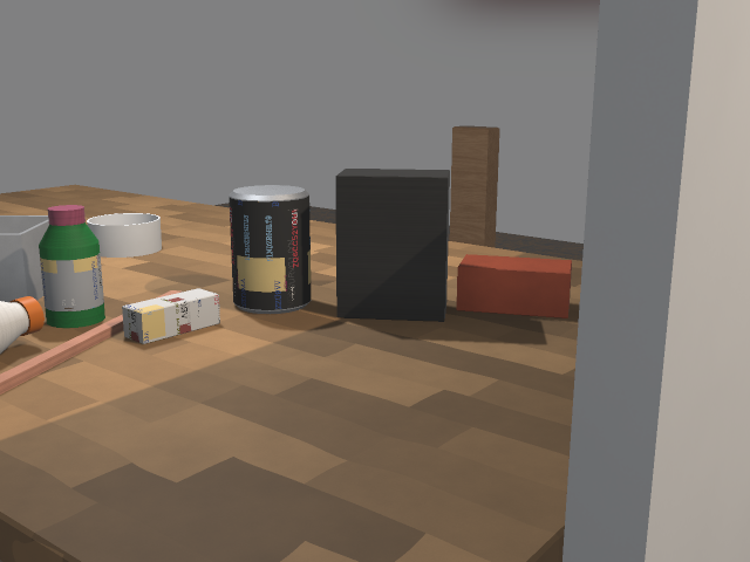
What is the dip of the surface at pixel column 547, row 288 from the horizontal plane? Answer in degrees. 90
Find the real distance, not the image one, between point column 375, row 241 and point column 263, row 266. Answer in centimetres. 10.5
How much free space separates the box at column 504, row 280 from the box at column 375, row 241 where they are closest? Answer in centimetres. 1.0
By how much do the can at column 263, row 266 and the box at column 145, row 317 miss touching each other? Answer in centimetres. 3.6
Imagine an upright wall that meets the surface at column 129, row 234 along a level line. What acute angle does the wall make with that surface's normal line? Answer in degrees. 90
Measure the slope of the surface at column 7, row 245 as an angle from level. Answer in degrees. 90
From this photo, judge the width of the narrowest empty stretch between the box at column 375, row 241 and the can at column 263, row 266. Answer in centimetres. 3.1
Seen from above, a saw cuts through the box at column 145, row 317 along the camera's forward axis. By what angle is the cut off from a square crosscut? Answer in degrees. 48
